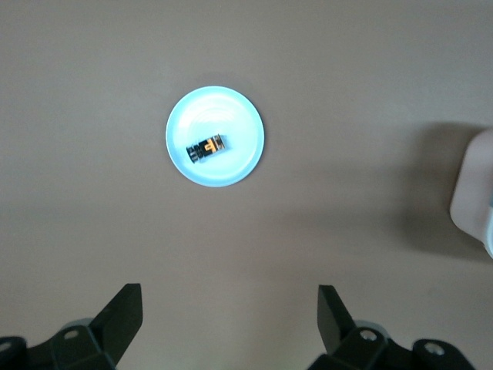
Operator: On which side, left or right, of the fingers is the orange switch?
Robot: The answer is left.
Operator: Self-check: in my camera frame, up or down to aim at the orange switch?
Robot: It's up.
Operator: Tell me the up/down offset of the light blue plate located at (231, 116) relative to the end effector's line of sight in the wrist image.
Robot: Moving 16.2 cm up aligns it.
